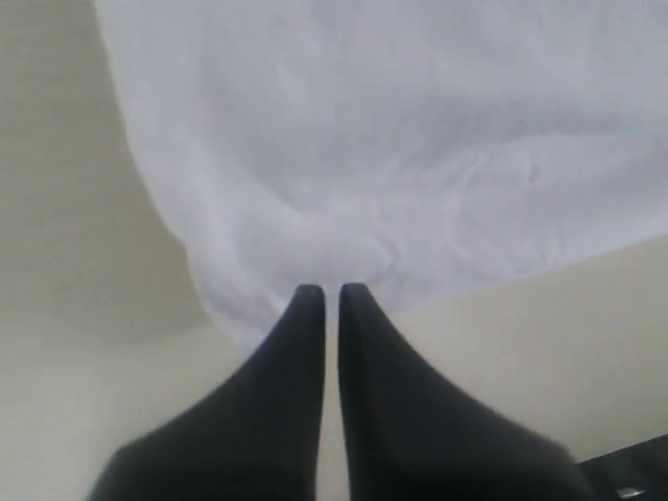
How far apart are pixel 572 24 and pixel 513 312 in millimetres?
109

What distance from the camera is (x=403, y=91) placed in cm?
13.6

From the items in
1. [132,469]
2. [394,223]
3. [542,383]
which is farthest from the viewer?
[542,383]

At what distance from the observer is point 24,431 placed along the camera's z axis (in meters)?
0.154

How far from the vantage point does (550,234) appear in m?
0.183

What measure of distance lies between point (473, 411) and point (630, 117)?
134 mm

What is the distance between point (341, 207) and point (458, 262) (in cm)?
5.1

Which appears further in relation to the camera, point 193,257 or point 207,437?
point 193,257

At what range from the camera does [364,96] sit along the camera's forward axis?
134mm

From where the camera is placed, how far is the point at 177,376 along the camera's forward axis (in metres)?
0.162

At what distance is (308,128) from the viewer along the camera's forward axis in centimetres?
13.4

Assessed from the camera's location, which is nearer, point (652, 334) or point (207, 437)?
point (207, 437)

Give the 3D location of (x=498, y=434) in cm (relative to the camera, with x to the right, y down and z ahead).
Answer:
(2.1, 2.6, 6.5)

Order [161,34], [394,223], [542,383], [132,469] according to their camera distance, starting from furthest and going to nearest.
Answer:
1. [542,383]
2. [394,223]
3. [161,34]
4. [132,469]

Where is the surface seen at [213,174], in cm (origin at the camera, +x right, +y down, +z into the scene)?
(-3.0, -1.3, 13.2)

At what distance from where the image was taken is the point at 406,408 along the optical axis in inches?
2.85

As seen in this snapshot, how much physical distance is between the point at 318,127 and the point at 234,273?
0.049 metres

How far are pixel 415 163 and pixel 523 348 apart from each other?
11.5 cm

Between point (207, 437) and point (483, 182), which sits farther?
point (483, 182)

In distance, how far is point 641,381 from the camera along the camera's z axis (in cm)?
26.9

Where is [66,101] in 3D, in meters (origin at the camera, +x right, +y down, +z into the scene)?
(-0.058, -0.027, 0.113)

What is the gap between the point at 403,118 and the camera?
0.141m

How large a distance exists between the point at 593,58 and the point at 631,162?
4.6 centimetres
